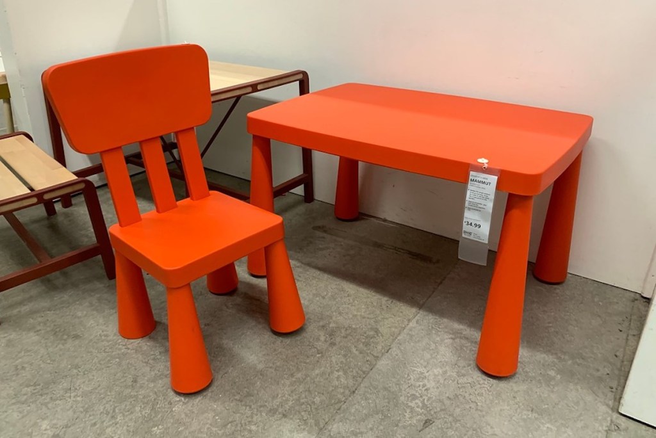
Straight-line distance, the white price tag seen at (x=479, y=206) to the red plastic chair seen at (x=173, y=225)?
Answer:
2ft.
Can u tell how long the red plastic chair seen at (x=173, y=225) is
Answer:
2ft.
Measured side to side, is the chair backrest seen at (x=136, y=116) larger than 2ft?
Answer:
No.
What would the chair seat seen at (x=196, y=237) measure tip to tip?
Answer:
1ft.
Decide: the white price tag seen at (x=479, y=206) or the table leg seen at (x=507, y=292), larger in actual size.
Answer:
The table leg.
